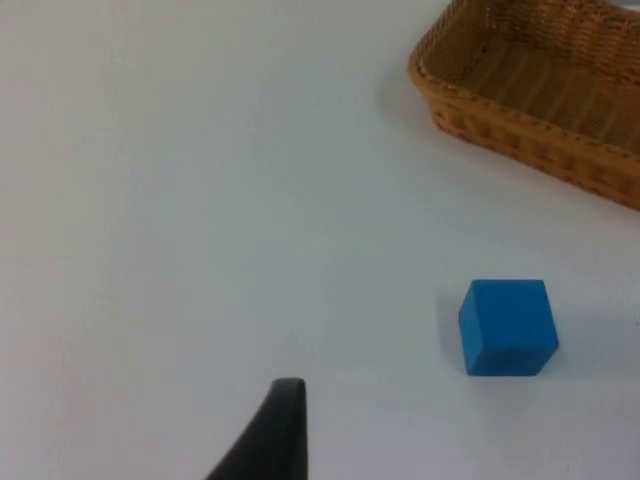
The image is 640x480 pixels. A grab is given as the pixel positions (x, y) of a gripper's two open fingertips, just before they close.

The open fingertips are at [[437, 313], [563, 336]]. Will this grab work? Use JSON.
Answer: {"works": true}

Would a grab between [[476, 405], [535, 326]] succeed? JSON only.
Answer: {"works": false, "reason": "finger_hits_object"}

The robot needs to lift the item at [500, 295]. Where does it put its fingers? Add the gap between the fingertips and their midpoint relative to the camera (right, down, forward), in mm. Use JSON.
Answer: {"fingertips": [[443, 337], [558, 324]], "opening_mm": 83, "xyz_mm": [123, 55, 428]}

